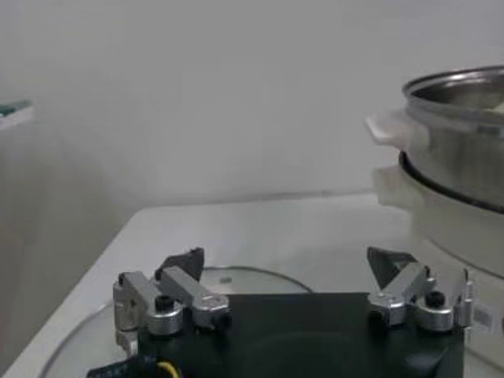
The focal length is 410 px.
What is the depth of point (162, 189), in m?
0.736
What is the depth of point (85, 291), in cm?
50.6
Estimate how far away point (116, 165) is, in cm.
72.8
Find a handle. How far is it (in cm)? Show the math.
Pixel: (395, 131)
Endpoints: (371, 135), (426, 127)
Span in the image = √((426 - 371)² + (135 - 127)²) = 56 px
Real span ≈ 4.5 cm
Depth = focal length × real span / span in the image = 410 × 4.5 / 56 = 32.9 cm
